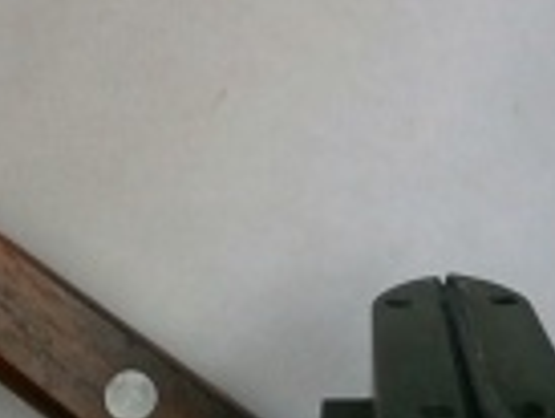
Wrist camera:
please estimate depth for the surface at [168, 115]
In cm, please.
12.8 centimetres or so.
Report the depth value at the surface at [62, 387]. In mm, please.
Somewhere near 101 millimetres.
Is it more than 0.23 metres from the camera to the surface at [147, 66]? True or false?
False.
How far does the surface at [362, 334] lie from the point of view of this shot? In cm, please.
Close to 11.7 centimetres.
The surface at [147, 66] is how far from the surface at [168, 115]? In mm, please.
Estimated: 8 millimetres.
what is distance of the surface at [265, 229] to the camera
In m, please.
About 0.122 metres from the camera.
